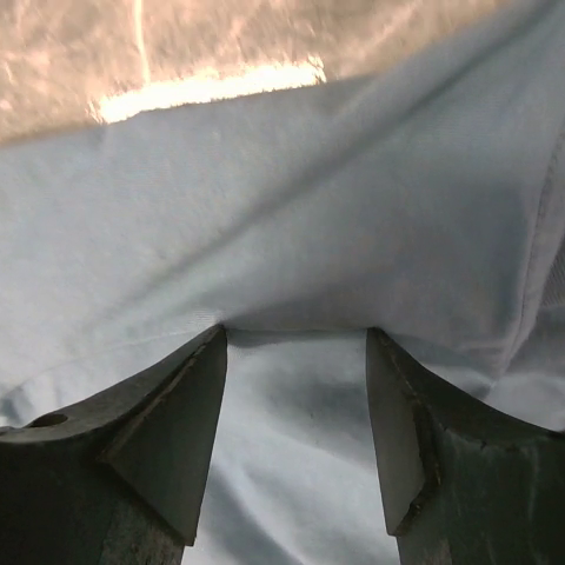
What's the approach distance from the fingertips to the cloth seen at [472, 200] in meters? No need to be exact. 0.02 meters.
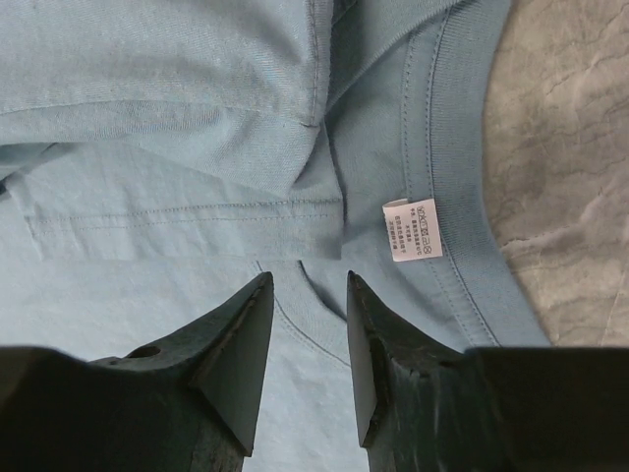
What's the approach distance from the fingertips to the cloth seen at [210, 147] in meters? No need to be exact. 0.04 meters.
